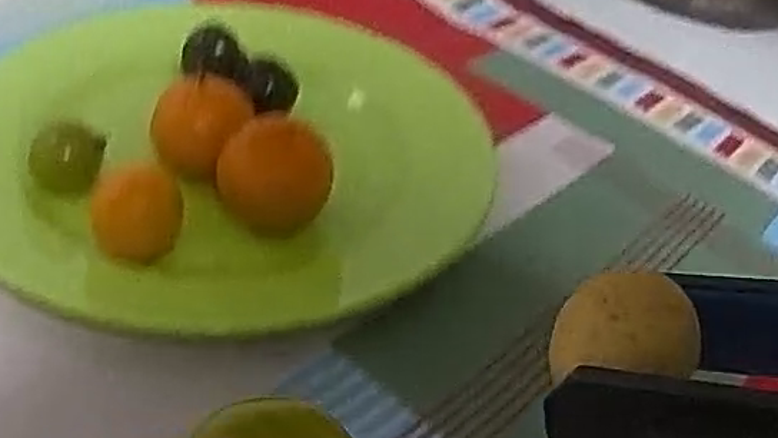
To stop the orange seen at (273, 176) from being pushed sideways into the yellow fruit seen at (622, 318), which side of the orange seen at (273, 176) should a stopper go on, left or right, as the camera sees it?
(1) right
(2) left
1

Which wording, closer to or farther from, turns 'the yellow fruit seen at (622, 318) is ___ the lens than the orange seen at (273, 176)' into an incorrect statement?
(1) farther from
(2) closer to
1

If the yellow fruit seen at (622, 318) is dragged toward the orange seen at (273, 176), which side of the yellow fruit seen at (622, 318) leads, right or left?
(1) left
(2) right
1

